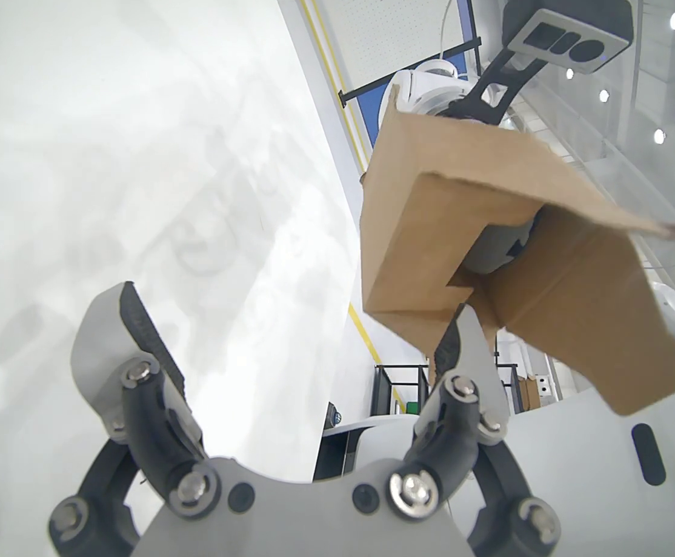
Depth reading at the spot at pixel <407, 63>? I need it in meters.
Answer:
2.576
quick q: the spot at pixel <546, 52> farther from cam than the spot at pixel <252, 400>? (yes/no)
Answer:
No.
Can you tell how far the spot at pixel <216, 177> is from the camera? I need it in meters.
Answer:
0.292
Which is further into the scene, the spot at pixel <221, 227> or the spot at pixel <42, 529>?
Answer:
spot at pixel <221, 227>
How far away does the spot at pixel <493, 319> sit from the point where this was shot? I need it in meters.
Answer:
0.170
Estimate, in the real 3D scene, the distance from the spot at pixel <252, 400> to the spot at pixel <546, 52>. I need it in meters.
Answer:
0.364
Judging from the image, how far is the spot at pixel <493, 319> from the spot at pixel <216, 177>? I need it in meters.
Answer:
0.276
